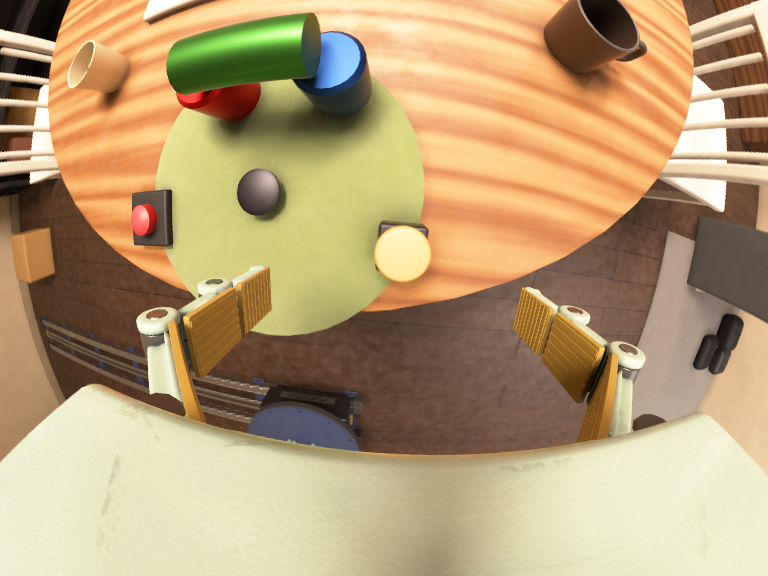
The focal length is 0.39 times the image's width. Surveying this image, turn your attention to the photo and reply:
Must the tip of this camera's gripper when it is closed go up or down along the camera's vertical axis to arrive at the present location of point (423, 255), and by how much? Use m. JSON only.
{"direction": "up", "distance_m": 0.037}

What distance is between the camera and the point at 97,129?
0.28 meters

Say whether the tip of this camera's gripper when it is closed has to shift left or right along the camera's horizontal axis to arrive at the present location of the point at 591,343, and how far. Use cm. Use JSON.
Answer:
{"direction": "right", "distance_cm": 8.9}

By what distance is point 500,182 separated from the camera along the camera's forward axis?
0.31 metres

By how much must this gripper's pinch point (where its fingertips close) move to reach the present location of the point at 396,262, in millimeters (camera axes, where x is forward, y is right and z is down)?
(66, 3, -30)

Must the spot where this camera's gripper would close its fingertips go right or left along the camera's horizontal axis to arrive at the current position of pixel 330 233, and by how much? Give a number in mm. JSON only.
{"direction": "left", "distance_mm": 67}

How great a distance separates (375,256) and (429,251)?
0.160 ft

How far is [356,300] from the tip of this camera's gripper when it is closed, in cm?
15.0

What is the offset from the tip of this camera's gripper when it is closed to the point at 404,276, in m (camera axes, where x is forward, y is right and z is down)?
(0.070, 0.010, -0.018)

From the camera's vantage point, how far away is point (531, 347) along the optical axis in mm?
171

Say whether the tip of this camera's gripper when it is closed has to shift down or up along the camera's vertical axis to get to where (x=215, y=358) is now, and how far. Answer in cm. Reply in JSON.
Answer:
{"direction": "down", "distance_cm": 2.8}

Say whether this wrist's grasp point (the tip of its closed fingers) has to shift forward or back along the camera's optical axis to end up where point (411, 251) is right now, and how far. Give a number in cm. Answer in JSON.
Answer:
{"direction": "forward", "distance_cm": 6.3}

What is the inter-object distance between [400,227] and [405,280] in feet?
0.16

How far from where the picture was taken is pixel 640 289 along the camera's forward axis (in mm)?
1095

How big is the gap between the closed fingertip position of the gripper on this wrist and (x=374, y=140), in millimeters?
187

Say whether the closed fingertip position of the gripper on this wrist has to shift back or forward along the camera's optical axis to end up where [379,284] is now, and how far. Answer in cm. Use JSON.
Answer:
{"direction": "forward", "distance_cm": 13.8}

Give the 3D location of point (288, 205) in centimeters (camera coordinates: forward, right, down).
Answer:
(31.1, -10.7, -9.2)

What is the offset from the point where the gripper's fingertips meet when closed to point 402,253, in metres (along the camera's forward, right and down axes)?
(0.064, 0.008, -0.038)

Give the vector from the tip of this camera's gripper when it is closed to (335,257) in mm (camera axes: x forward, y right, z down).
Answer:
(128, -63, -42)

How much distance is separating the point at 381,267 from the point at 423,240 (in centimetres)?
4.5
